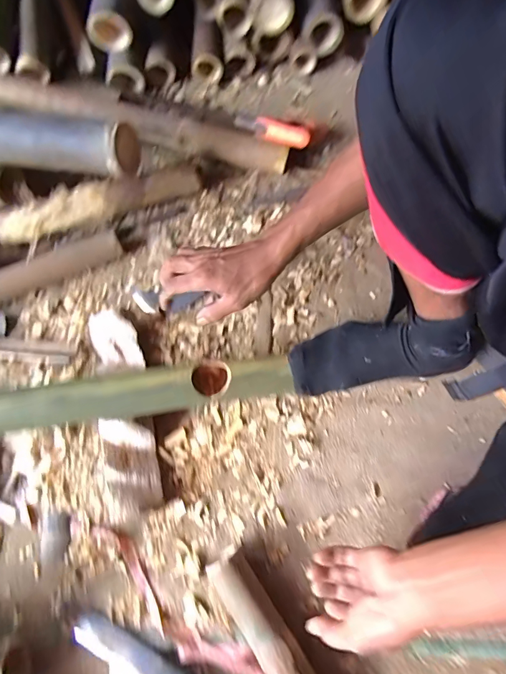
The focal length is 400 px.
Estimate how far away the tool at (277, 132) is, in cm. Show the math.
Edges: (233, 122), (310, 140)
True size across the view ≈ 14.1 cm
Size in pixels = √((310 − 233)² + (140 − 122)²) = 79 px
Depth = focal length × true size / size in pixels = 400 × 14.1 / 79 = 71.4 cm
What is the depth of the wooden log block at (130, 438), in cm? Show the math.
Edges: (109, 308), (138, 517)
True size across the view ≈ 30.9 cm
Size in pixels = √((138 − 109)² + (517 − 308)²) = 211 px
Depth = focal length × true size / size in pixels = 400 × 30.9 / 211 = 58.6 cm
